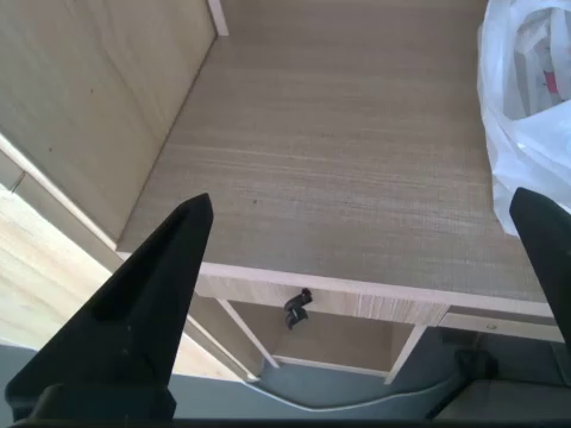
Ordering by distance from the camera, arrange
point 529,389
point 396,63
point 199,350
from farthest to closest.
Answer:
point 529,389, point 199,350, point 396,63

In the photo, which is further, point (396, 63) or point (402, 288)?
point (396, 63)

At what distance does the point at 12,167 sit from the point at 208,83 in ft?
0.823

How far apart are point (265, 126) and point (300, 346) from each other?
58.2 cm

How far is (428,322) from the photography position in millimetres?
408

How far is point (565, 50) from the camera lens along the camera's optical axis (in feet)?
1.384

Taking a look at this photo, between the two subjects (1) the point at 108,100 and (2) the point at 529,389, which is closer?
(1) the point at 108,100

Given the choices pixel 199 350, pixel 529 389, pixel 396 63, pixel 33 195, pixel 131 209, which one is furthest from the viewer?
pixel 529 389

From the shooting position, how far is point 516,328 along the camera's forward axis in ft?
1.282

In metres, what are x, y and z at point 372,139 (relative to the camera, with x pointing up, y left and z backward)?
(0.076, -0.090, -0.391)

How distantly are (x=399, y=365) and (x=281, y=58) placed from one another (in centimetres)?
57.5

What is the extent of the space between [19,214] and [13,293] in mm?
249

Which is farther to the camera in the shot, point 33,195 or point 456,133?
point 456,133

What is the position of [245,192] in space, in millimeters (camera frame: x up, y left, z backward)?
(20, 37, -373)

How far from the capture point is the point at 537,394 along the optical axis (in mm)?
820

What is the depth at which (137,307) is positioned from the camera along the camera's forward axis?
86 mm

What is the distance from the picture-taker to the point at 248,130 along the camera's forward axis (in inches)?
16.40

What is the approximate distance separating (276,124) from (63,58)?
198mm

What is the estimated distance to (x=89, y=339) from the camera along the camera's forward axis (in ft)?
0.254

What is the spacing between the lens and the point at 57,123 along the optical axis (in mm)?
280

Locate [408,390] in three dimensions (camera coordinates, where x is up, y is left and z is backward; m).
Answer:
(-0.412, -0.287, -0.866)

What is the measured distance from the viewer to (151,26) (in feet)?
1.229

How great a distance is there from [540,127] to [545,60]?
0.226 meters
